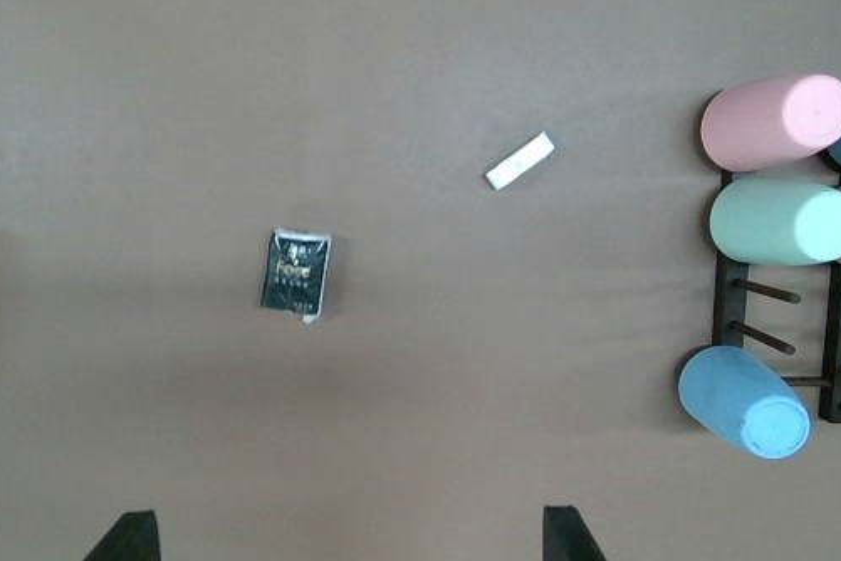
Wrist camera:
fingers to the dark snack wrapper at [297, 274] forward along the gripper's axis: 17in
offset from gripper axis to the dark snack wrapper at [297, 274]: 3in left, then 1in up
